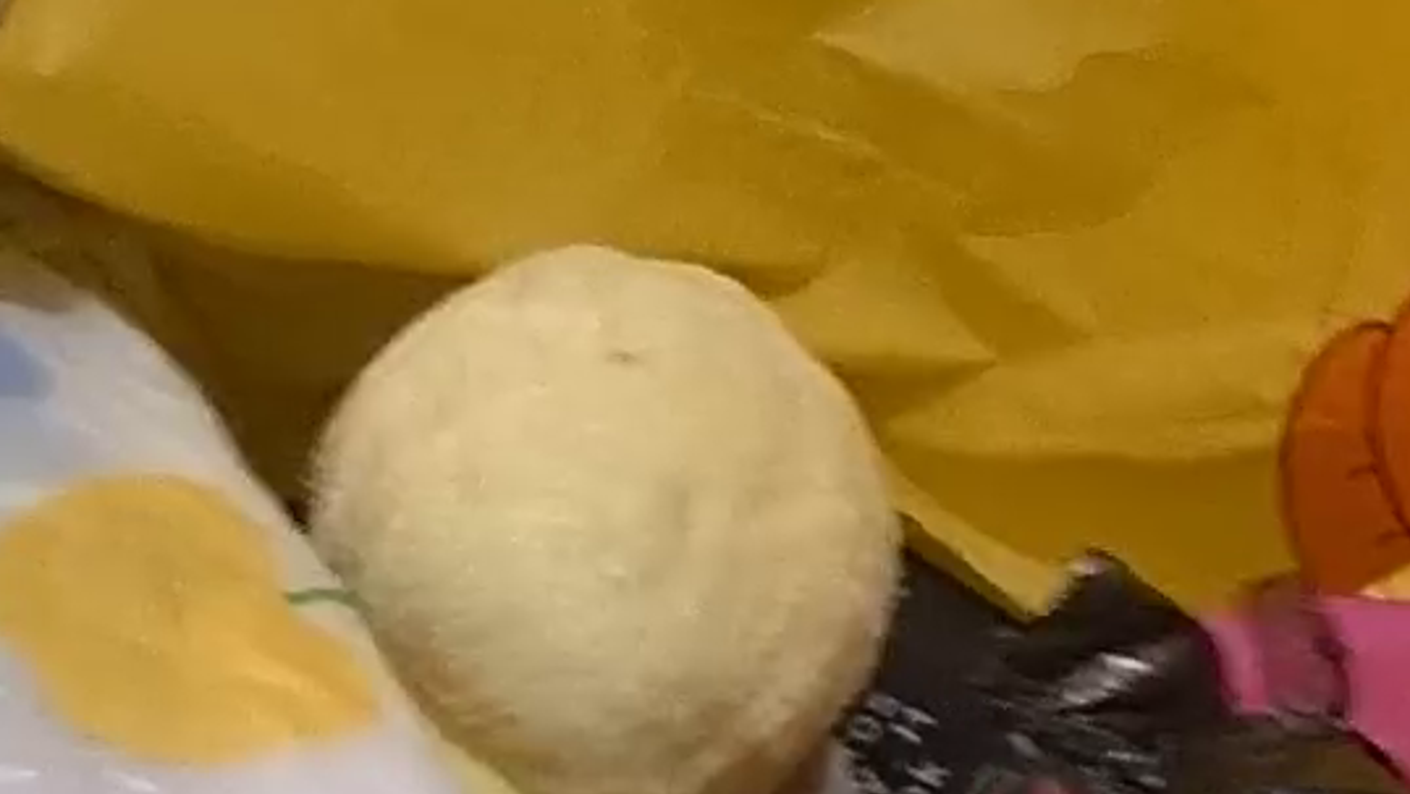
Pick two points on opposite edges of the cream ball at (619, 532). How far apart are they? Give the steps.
Physical span: about 13.8 cm
Endpoints: (411, 324), (830, 742)
Apparent span = sqrt((830 - 411)^2 + (742 - 324)^2) = 592 px
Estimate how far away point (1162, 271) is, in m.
0.51
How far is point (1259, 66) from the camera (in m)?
0.47
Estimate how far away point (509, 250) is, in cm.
41.4
